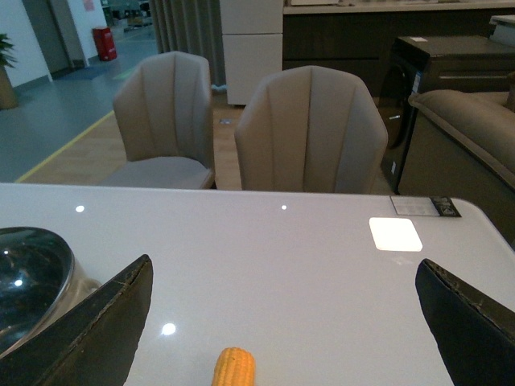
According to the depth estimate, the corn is 0.361 metres from the camera.
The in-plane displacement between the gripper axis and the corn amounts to 0.034 metres left and 0.280 metres down.
